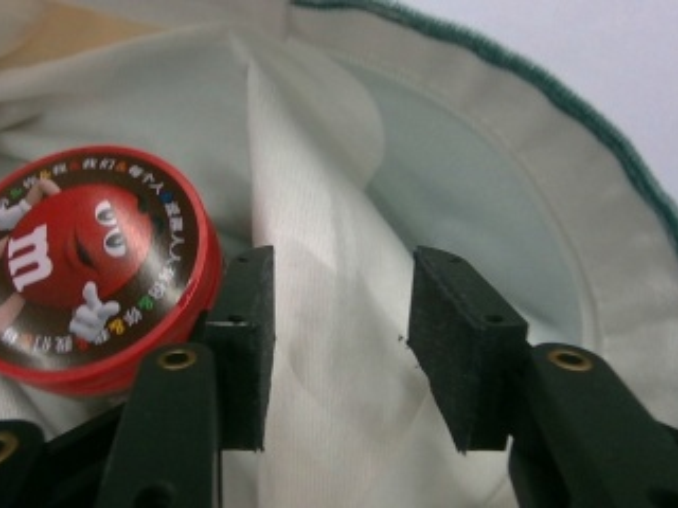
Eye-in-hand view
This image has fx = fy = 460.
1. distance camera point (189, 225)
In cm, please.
11.2
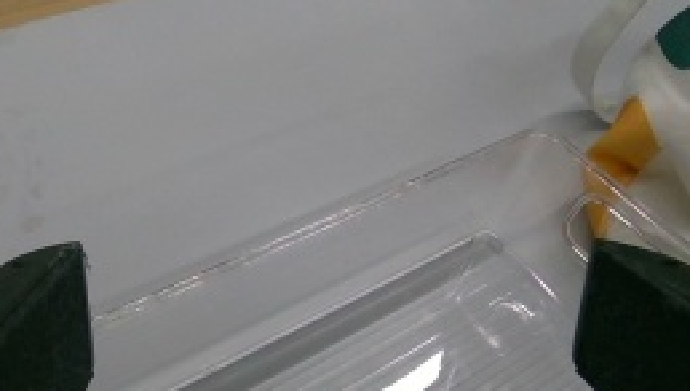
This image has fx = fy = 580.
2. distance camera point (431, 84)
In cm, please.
41.7
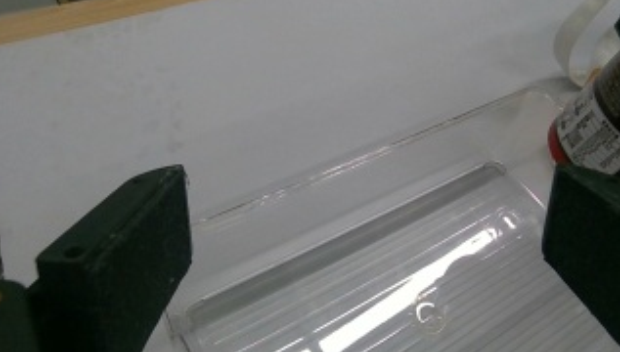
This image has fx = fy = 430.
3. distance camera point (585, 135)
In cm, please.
18.9
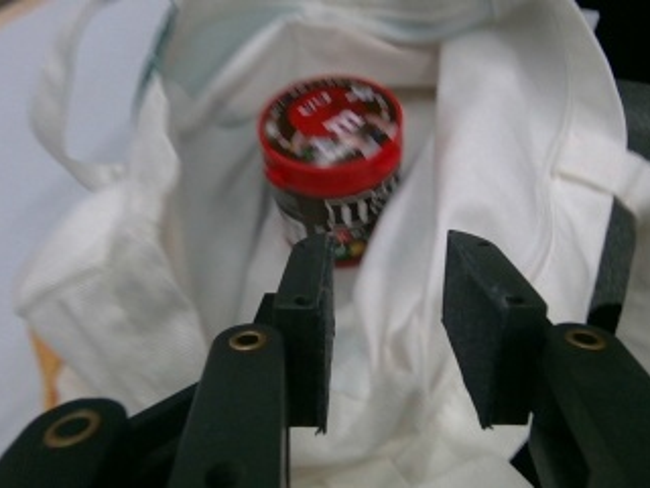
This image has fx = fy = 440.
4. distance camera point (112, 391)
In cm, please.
13.8
